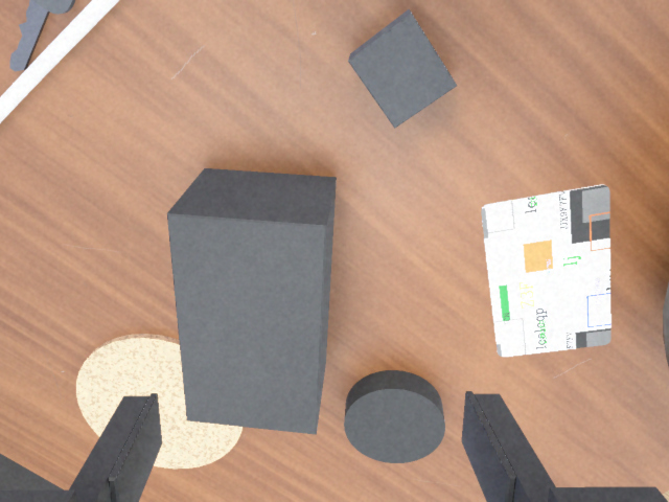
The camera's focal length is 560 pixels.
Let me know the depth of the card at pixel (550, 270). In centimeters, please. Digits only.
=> 26.8
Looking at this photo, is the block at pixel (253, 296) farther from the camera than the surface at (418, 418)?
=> No.
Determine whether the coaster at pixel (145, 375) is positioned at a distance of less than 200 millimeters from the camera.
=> No.
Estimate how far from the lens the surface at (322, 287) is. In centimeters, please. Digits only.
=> 22.1
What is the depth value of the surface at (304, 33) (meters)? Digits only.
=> 0.228
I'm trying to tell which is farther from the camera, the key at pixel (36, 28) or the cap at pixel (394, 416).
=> cap
